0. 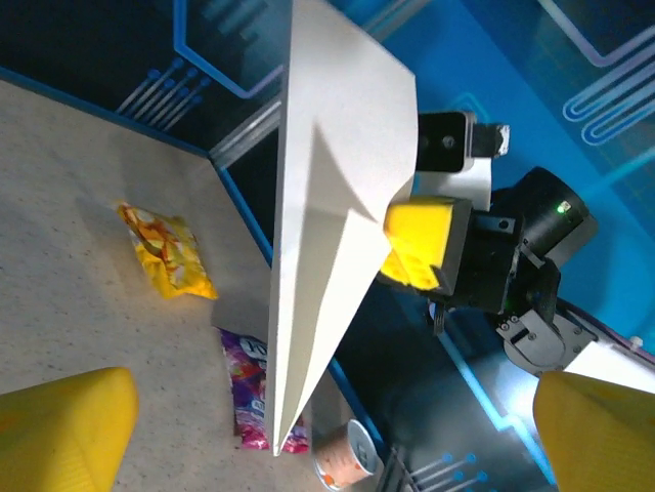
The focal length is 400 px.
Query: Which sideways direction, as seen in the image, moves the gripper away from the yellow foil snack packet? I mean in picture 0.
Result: right
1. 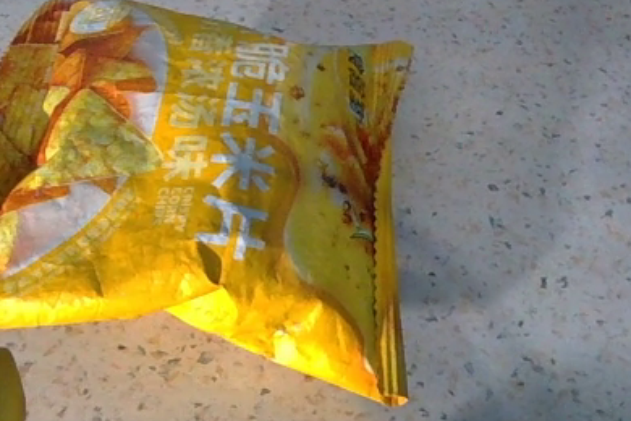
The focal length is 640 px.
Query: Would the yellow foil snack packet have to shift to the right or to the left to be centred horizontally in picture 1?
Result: right
